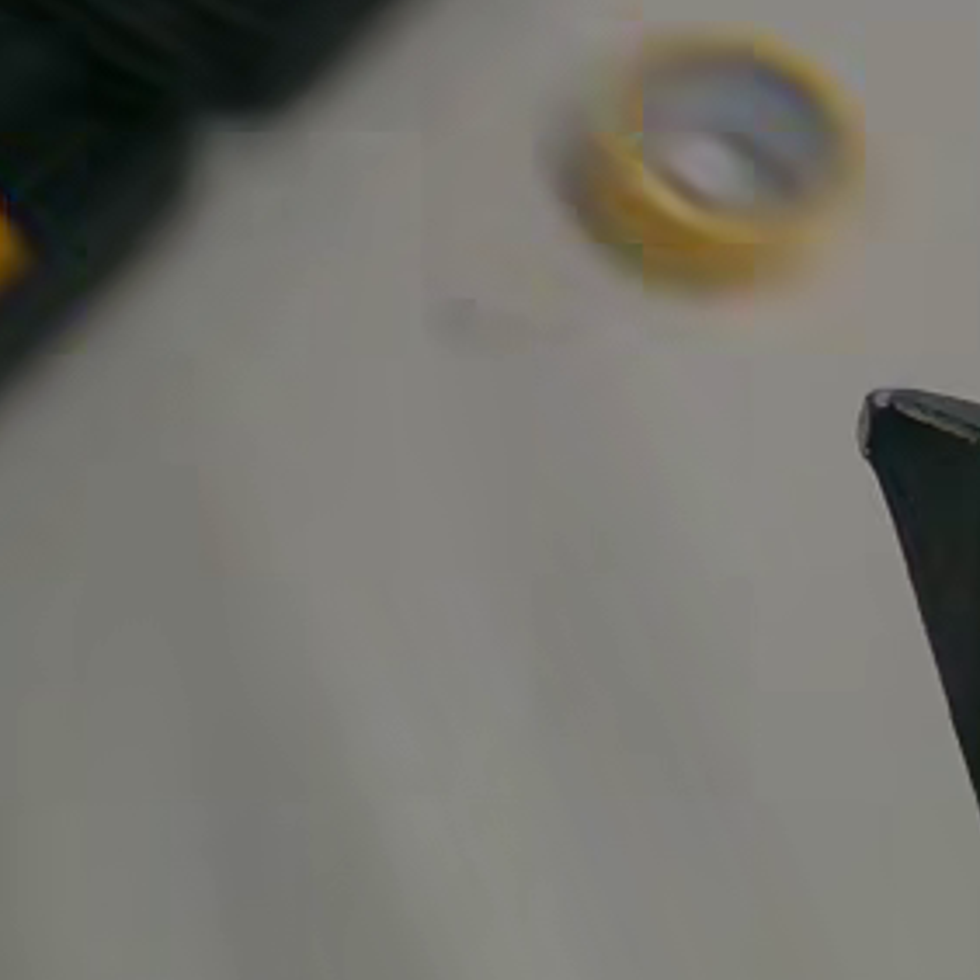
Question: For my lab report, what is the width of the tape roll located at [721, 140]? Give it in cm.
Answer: About 4.2 centimetres.

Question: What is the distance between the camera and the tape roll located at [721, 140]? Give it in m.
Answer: It's about 0.248 metres away.

